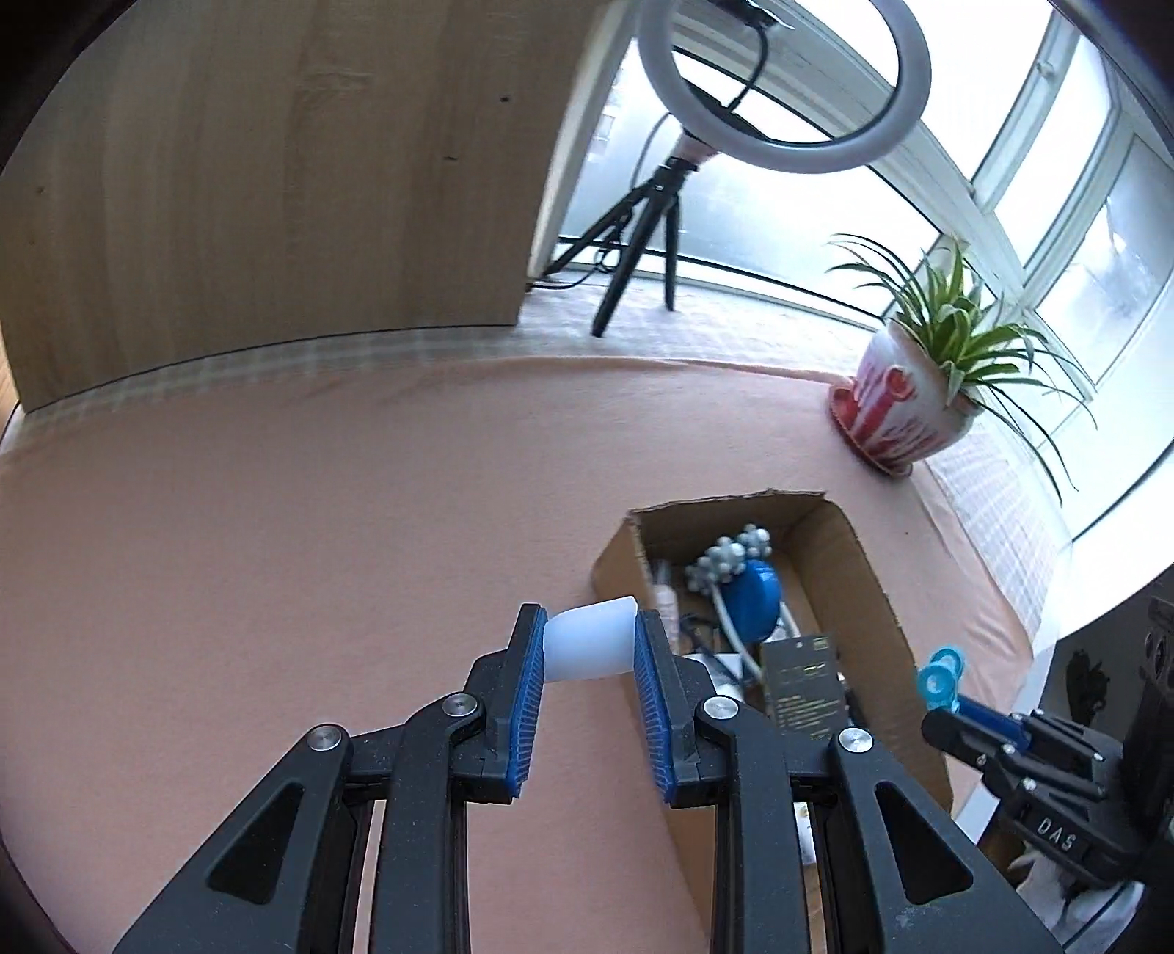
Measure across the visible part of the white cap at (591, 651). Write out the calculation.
Physical size ≈ 2.1 cm
Edge pixels: (587, 605), (594, 679)
Size in the image = sqrt((594 - 587)^2 + (679 - 605)^2) = 74 px
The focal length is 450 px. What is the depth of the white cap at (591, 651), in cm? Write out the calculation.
Depth = focal length * physical size / size in the image = 450 * 2.1 / 74 = 12.8 cm
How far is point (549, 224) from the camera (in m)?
0.414
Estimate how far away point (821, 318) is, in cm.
71.1
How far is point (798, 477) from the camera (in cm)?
39.3
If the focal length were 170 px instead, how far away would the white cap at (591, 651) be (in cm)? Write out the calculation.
Depth = focal length * physical size / size in the image = 170 * 2.1 / 74 = 4.8 cm
